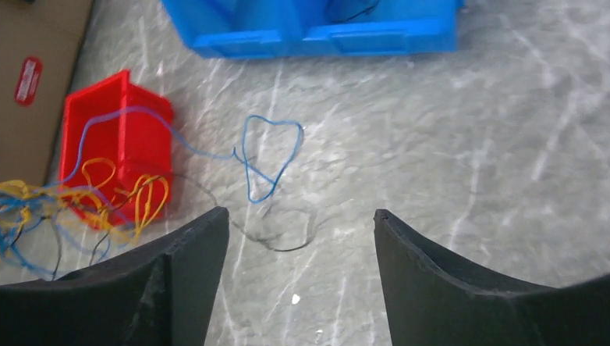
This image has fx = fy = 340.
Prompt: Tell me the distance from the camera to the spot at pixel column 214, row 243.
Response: roughly 5 inches

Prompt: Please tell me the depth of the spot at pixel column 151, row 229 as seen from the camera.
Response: roughly 18 inches

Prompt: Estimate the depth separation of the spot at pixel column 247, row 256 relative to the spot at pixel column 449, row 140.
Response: roughly 3 inches

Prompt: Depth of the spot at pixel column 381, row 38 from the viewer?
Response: roughly 12 inches

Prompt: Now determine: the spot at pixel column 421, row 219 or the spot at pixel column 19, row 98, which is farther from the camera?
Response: the spot at pixel column 19, row 98

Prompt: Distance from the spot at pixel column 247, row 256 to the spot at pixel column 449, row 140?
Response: roughly 10 inches

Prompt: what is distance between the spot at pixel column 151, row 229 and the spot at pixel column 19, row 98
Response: roughly 12 inches

